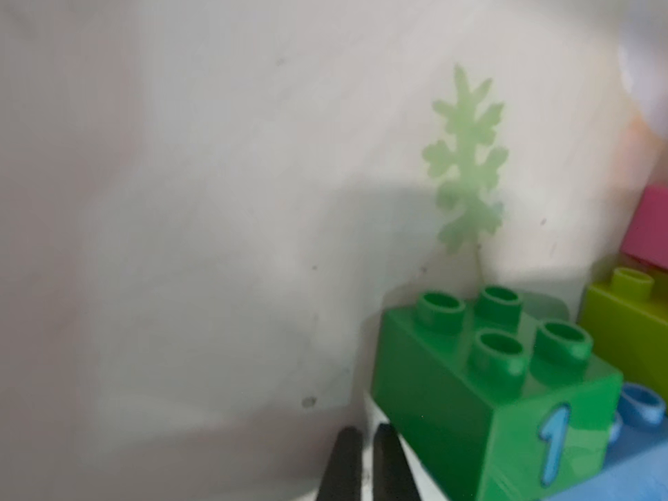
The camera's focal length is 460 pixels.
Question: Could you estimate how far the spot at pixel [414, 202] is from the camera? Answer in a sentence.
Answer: From the lens, the spot at pixel [414, 202] is about 3.6 inches away.

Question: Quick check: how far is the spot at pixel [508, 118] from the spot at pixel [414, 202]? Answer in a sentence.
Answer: The distance separating the spot at pixel [508, 118] and the spot at pixel [414, 202] is roughly 1.1 inches.

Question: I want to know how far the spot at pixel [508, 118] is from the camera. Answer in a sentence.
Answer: The spot at pixel [508, 118] lies at roughly 3.7 inches from the camera.

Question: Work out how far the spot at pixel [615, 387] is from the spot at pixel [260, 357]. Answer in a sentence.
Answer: The direct distance between the spot at pixel [615, 387] and the spot at pixel [260, 357] works out to 2.5 inches.

